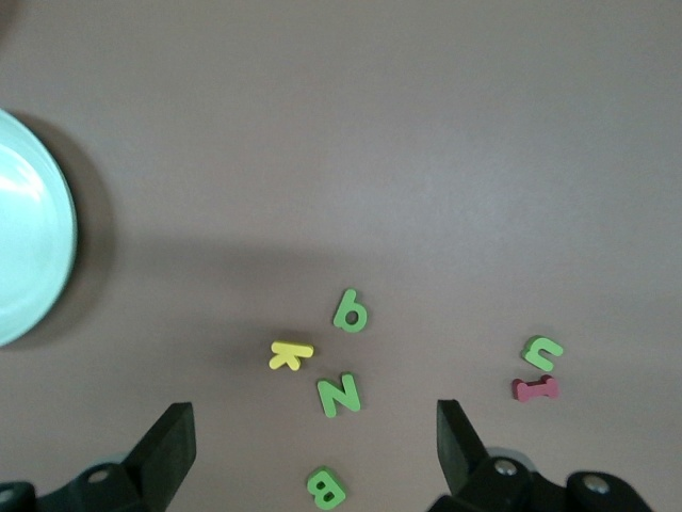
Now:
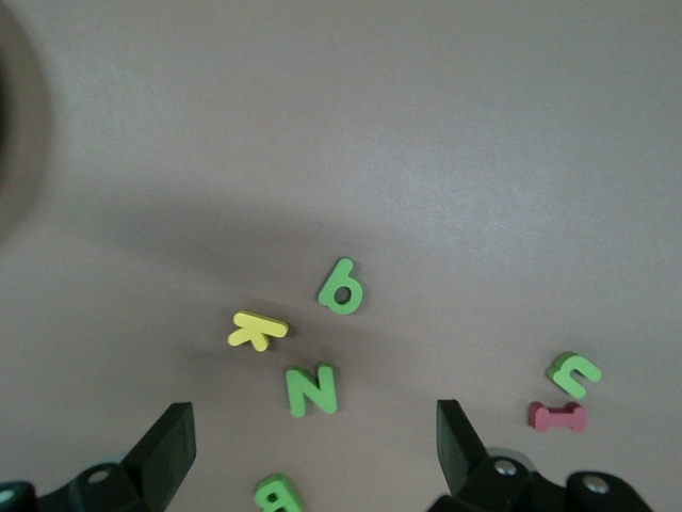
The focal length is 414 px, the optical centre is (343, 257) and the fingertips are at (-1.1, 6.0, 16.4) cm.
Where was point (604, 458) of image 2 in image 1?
[578, 416]
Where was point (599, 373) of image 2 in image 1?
[561, 349]
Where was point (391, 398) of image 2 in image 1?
[402, 393]
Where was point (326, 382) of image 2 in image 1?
[350, 387]
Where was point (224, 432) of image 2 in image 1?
[275, 437]
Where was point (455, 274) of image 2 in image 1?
[437, 288]
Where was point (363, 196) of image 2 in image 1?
[357, 238]
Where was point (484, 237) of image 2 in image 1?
[455, 255]
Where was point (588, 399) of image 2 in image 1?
[556, 370]
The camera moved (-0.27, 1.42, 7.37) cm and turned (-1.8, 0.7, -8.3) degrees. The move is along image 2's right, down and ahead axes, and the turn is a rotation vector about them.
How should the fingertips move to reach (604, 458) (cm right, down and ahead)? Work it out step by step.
Match in image 1: (578, 416)
Lens distortion: small
With the camera's turn undone = (578, 416) rotated by (1.8, -0.7, 8.3) degrees = (545, 431)
Parallax in x = 545 − 604 = -59 px
Pixels from centre = 545 − 343 = 202 px
Depth = (focal length × move right − pixels from centre × move ahead) ÷ parallax = (414 × (-0.27) − 202 × 7.37) ÷ (-59) = (-111.78 − 1488.74) ÷ (-59) = -1600.52 ÷ (-59) = 27.1 cm
Right of the camera ≈ 17.4 cm
Down from the camera ≈ 13.3 cm
Offset = (right, down, depth) − fingertips = (17.4, 13.3, 27.1) − (-1.1, 6.0, 16.4) = (18.5, 7.3, 10.7) cm
Between the fingers? no
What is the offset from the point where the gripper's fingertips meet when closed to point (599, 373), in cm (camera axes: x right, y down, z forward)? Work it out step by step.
Match in image 1: (561, 349)
Lens distortion: small
With the camera's turn undone = (561, 349) rotated by (1.8, -0.7, 8.3) degrees = (539, 365)
Parallax in x = 539 − 599 = -60 px
Pixels from centre = 539 − 343 = 196 px
Depth = (focal length × move right − pixels from centre × move ahead) ÷ parallax = (414 × (-0.27) − 196 × 7.37) ÷ (-60) = (-111.78 − 1444.52) ÷ (-60) = -1556.3 ÷ (-60) = 25.9 cm
Right of the camera ≈ 16.3 cm
Down from the camera ≈ 7.3 cm
Offset = (right, down, depth) − fingertips = (16.3, 7.3, 25.9) − (-1.1, 6.0, 16.4) = (17.4, 1.3, 9.5) cm
Between the fingers? no
